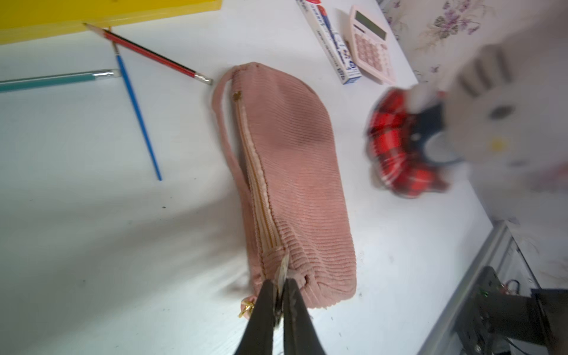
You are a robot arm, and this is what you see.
How much distance lies between the pink corduroy bag at (292, 172) and the surface at (226, 326), point to point?
1: 14.7 cm
2: 59.5 cm
3: 7.3 cm
4: 29.6 cm
Answer:
1
How much distance lies between the surface at (391, 75) and the surface at (128, 260), point to point?
1: 52.3 cm
2: 17.7 cm
3: 36.4 cm
4: 25.4 cm
Answer:
1
How much distance lies between the surface at (124, 145) and the surface at (403, 238), point to point?
1: 39.2 cm
2: 59.1 cm
Answer:
1
How much distance lies between the surface at (98, 98) and the surface at (384, 266), point to point?
1: 99.0 cm
2: 159.1 cm
3: 61.5 cm
4: 38.3 cm
Answer:
4
Camera-wise, the surface at (98, 98) or the surface at (403, 238), which is closer?
1: the surface at (98, 98)
2: the surface at (403, 238)
Answer:
1
Checking: how far is the surface at (391, 75) from my camera right now?
1: 42.9 cm
2: 24.0 cm
Answer:
1
Would you say the surface at (384, 266) sits under 60 cm away from the camera?
1: Yes
2: No
Answer:
1
How far does the pink corduroy bag at (292, 172) lie from the point of view of this shot?
1: 10.3 cm
2: 46.3 cm
3: 21.8 cm
4: 98.2 cm
Answer:
3
